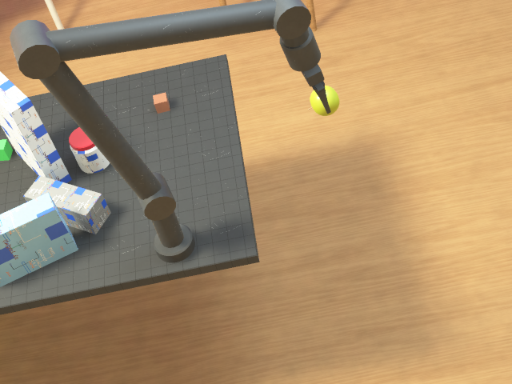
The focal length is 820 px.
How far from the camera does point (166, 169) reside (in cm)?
208.0

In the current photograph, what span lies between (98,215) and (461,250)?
118.4 cm

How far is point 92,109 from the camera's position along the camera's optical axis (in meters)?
1.522

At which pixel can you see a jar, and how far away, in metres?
(86,153), 2.050 metres

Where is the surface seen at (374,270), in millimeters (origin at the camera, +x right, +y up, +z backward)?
(371, -246, -2572)

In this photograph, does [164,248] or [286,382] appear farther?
[286,382]

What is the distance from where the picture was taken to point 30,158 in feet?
6.778

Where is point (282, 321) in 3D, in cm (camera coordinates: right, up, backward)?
(7.9, -39.5, -251.3)

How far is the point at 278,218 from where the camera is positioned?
276.9 cm

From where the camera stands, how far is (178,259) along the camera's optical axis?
187.5 cm

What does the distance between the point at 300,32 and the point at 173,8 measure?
2.196 meters

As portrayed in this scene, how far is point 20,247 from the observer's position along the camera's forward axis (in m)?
1.870

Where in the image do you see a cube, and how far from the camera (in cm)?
[161, 102], 219.1 cm

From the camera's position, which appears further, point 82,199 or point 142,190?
point 82,199

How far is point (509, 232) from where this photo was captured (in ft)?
8.461

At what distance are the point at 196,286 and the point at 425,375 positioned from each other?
77.6 centimetres

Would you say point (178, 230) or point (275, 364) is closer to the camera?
point (178, 230)

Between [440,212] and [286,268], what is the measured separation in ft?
1.755

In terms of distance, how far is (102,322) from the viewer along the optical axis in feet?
8.599
